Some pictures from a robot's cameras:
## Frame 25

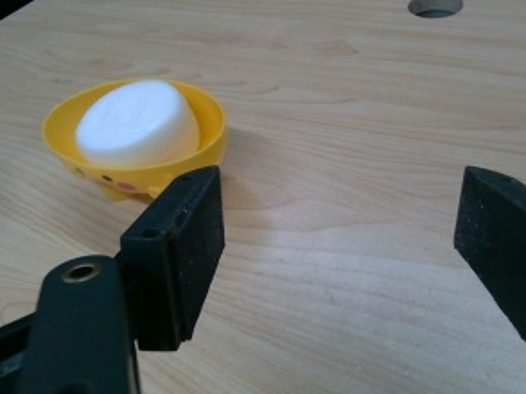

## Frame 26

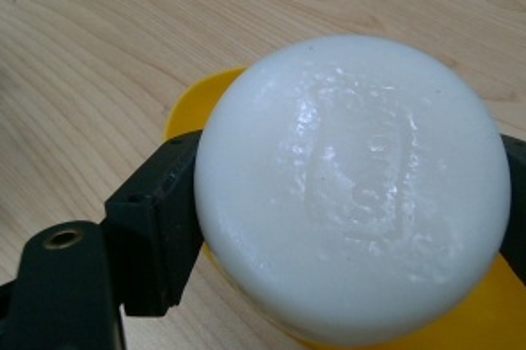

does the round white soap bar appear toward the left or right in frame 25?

left

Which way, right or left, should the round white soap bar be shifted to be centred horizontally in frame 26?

left

